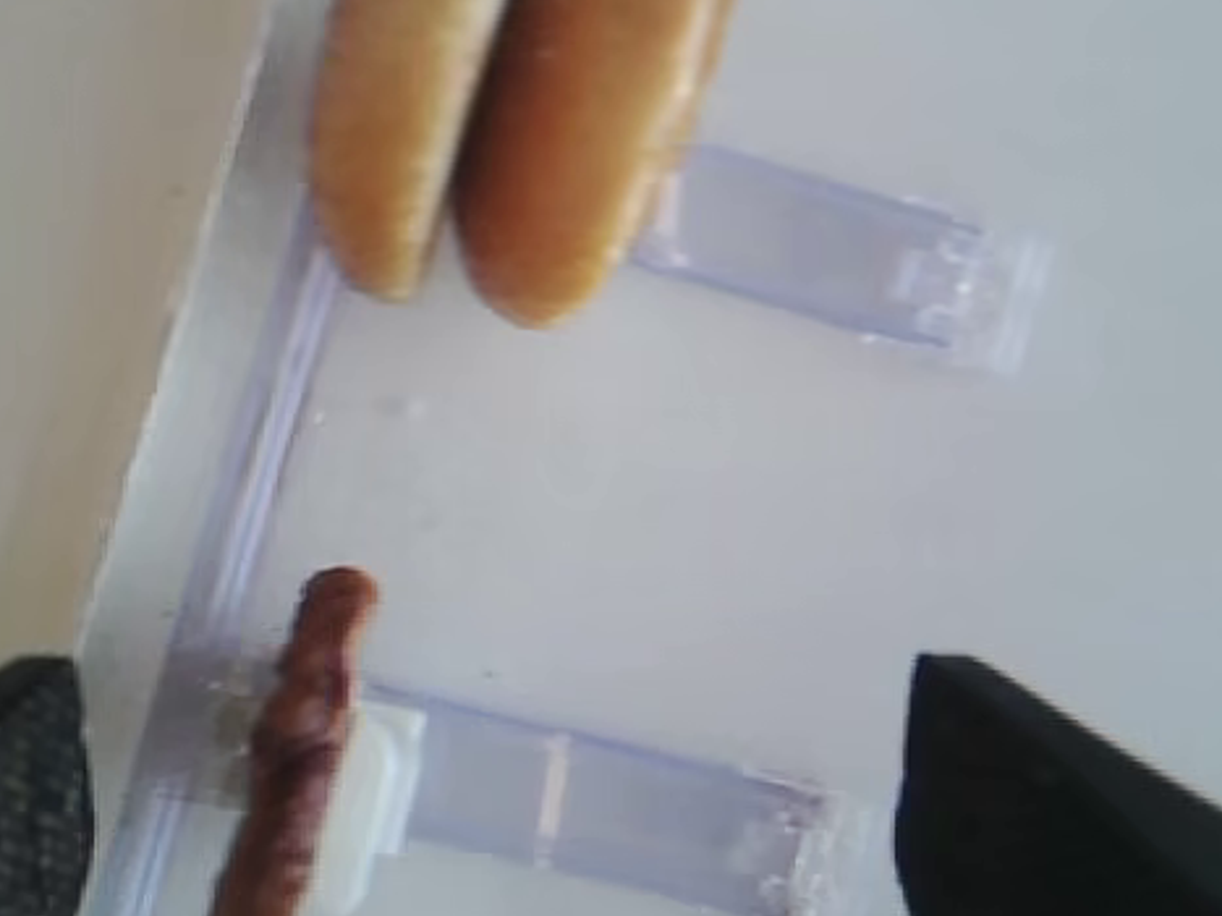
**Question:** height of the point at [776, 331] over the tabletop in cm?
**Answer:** It's 0.0 cm up.

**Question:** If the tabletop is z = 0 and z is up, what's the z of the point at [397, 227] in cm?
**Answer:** It's 7.8 cm up.

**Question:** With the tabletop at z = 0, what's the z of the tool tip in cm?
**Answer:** The drop is 18.8 cm.

